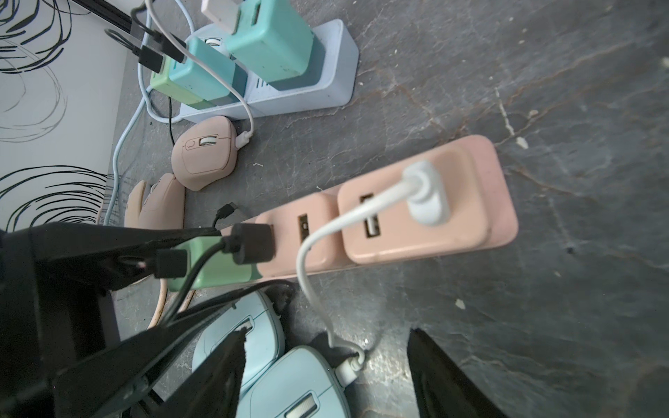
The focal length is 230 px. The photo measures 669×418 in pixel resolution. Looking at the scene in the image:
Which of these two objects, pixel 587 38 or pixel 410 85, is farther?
pixel 410 85

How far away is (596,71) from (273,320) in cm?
20.8

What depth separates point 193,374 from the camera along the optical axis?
0.069m

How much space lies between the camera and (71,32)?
0.571 m

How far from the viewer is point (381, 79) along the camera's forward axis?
158 millimetres

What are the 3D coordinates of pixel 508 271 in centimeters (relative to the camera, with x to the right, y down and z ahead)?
(8.3, 2.7, 10.7)

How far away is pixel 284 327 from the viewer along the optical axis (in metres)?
0.181

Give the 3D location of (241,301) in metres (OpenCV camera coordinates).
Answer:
(-0.063, 0.064, 0.173)

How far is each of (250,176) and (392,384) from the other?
0.628 ft

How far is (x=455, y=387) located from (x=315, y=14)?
0.824 feet

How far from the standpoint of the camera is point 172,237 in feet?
0.452

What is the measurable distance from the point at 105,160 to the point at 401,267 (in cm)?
80.0

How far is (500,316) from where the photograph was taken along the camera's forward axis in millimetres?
107

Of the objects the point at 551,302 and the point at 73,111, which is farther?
the point at 73,111

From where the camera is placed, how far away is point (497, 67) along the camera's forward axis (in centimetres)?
12.0

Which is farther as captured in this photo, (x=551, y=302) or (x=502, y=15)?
(x=502, y=15)

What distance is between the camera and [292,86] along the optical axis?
16.2cm
